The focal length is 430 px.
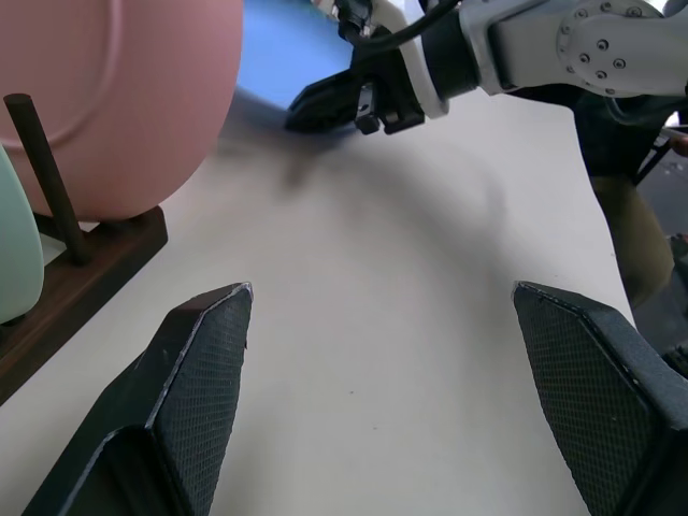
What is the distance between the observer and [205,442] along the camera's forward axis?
7.1cm

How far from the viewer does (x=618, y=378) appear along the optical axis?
0.207 feet

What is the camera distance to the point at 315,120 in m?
0.310

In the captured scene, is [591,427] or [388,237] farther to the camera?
[388,237]

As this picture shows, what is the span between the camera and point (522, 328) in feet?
0.329

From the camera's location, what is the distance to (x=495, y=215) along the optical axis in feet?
1.001

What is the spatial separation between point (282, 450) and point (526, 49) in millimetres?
248

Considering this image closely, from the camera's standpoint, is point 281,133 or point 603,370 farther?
point 281,133

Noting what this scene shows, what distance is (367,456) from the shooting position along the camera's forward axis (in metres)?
0.164

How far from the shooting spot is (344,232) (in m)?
0.257

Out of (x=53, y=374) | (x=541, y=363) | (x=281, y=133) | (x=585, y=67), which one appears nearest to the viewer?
(x=541, y=363)

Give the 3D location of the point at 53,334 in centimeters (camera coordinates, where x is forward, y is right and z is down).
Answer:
(16.7, -11.6, 2.9)

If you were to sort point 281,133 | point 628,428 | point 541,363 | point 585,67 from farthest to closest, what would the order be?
point 281,133 > point 585,67 > point 541,363 > point 628,428

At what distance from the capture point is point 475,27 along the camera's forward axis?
9.77 inches

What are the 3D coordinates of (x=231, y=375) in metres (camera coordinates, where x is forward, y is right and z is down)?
(0.087, -0.024, 0.023)

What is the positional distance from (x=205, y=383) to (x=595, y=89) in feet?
0.869

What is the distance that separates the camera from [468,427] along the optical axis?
18.2cm

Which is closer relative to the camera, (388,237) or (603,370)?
(603,370)

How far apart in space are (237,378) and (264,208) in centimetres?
17.6

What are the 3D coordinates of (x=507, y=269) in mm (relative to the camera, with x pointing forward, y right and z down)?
(269, 101, 5)

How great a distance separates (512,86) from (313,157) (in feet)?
0.450

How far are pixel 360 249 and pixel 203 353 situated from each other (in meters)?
0.183

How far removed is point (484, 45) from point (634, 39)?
0.249 feet
